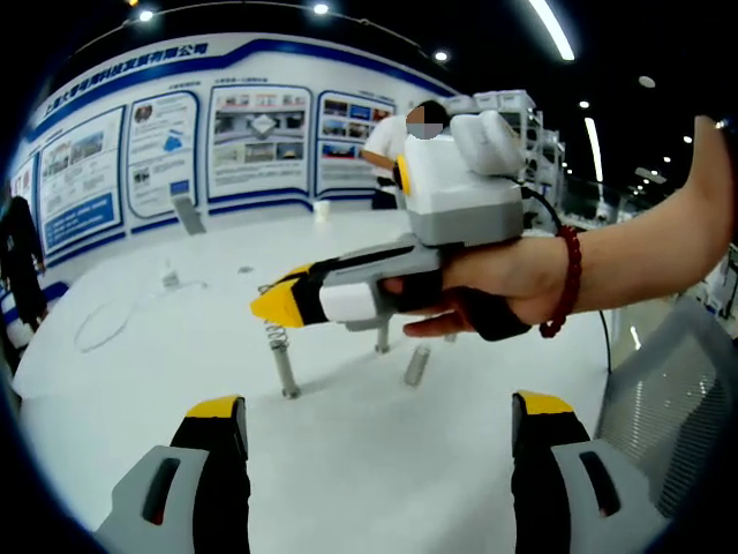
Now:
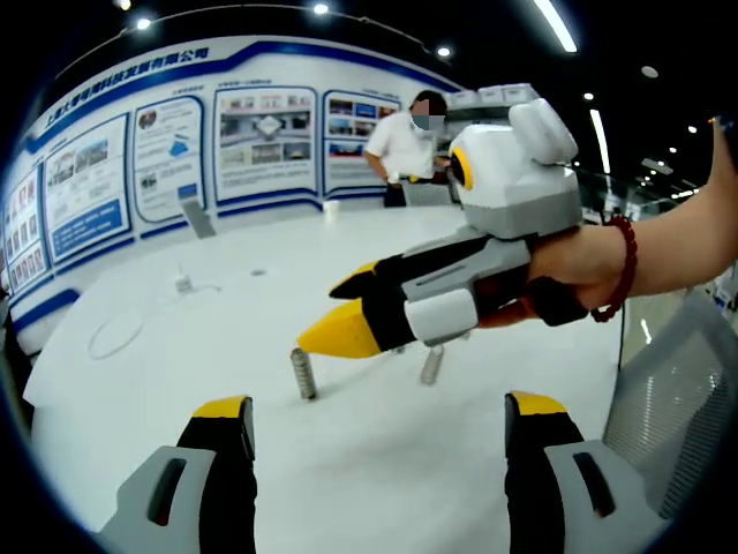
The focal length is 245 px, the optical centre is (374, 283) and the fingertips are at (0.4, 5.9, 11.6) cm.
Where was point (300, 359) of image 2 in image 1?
[280, 356]
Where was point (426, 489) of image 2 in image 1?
[416, 488]
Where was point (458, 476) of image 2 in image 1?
[447, 474]
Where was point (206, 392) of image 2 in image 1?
[196, 391]
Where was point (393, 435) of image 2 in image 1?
[377, 435]
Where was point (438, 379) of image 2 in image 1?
[422, 380]
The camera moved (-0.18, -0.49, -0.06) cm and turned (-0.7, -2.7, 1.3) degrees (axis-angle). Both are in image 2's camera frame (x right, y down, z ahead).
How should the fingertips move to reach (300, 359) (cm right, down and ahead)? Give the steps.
Same point in image 1: (280, 356)
Lens distortion: small
Corrected for the turn = (280, 356) rotated by (0.7, 2.7, -1.3) degrees = (295, 354)
Shift in x = 295 − 300 = -5 px, too small to triangulate
Depth by eye ≈ 18.3 cm
Right of the camera ≈ -6.0 cm
Down from the camera ≈ 6.1 cm
Offset = (right, down, depth) − fingertips = (-6.0, 6.1, 18.3) − (0.4, 5.9, 11.6) = (-6.4, 0.2, 6.7) cm
Between the fingers? no
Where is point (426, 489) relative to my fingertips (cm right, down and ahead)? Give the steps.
Same point in image 1: (416, 488)
Lens distortion: too large to triangulate
Depth by eye ≈ 12.4 cm
Right of the camera ≈ 3.6 cm
Down from the camera ≈ 14.6 cm
Offset = (right, down, depth) − fingertips = (3.6, 14.6, 12.4) − (0.4, 5.9, 11.6) = (3.2, 8.7, 0.8) cm
Between the fingers? no
